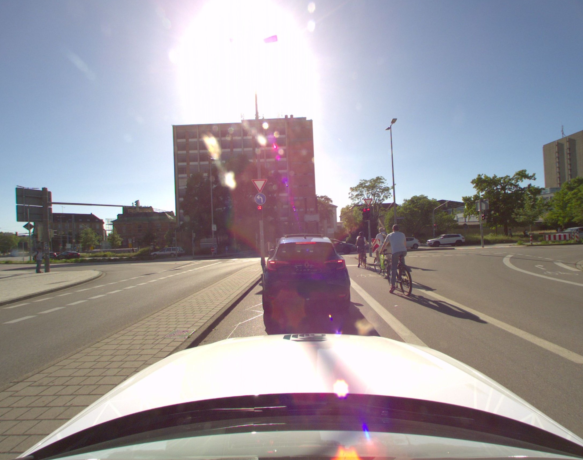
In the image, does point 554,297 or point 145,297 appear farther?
point 145,297

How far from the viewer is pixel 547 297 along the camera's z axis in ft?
19.3

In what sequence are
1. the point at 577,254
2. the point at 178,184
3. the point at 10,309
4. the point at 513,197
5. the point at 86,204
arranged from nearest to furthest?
the point at 10,309
the point at 577,254
the point at 86,204
the point at 513,197
the point at 178,184

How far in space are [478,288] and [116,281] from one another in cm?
1386

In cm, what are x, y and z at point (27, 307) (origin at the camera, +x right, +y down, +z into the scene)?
(-701, 205, 715)

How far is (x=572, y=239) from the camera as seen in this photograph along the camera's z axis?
874 inches

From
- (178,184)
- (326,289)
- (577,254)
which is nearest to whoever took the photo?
(326,289)

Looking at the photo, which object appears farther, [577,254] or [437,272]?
[577,254]

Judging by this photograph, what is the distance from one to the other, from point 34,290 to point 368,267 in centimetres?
1343

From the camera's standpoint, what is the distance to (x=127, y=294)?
315 inches

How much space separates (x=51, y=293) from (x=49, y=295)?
66 centimetres

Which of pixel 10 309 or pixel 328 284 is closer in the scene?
pixel 328 284

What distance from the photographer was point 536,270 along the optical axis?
979 cm

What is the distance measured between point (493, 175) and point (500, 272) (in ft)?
147

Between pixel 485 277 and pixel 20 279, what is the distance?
74.3 ft

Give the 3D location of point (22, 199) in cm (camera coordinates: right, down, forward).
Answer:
(-1903, -215, 1923)

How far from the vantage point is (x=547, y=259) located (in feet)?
40.2

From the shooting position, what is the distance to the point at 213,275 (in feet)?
37.3

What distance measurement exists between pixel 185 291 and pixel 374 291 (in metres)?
5.52

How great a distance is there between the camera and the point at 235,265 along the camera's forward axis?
51.6 ft

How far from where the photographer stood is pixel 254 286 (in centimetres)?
814

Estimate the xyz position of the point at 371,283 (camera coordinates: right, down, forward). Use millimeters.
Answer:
(2566, 1700, 8241)

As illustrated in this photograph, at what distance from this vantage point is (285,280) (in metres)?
4.94
